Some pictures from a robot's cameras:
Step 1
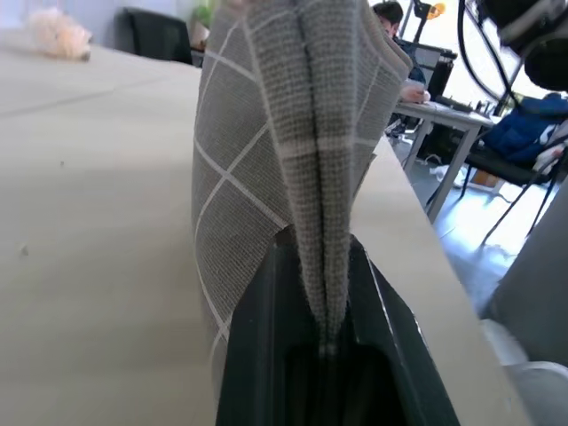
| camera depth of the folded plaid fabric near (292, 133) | 0.062 metres |
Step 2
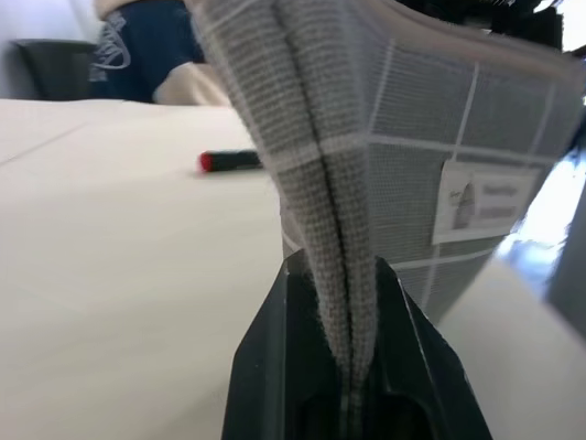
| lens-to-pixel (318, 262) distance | 0.063 metres |
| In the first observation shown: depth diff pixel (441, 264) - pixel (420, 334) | 0.199 metres |
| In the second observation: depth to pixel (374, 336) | 0.062 metres |
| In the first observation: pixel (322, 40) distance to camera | 0.061 metres |
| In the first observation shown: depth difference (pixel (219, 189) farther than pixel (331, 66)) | 0.058 metres |
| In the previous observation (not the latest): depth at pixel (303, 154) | 0.062 metres |
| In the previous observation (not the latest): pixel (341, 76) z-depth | 0.062 metres |
